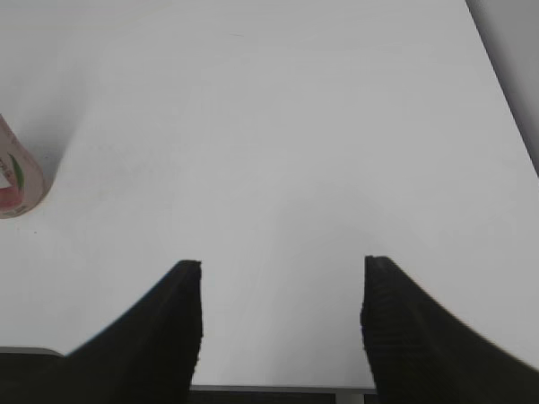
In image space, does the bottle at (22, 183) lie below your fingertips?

No.

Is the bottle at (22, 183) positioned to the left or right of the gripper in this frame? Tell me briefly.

Should be left.

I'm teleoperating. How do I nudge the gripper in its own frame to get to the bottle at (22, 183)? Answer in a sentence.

It's 22.6 cm left, 7.7 cm down and 26.8 cm forward in the gripper's frame.

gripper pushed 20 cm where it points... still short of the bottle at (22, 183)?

Yes

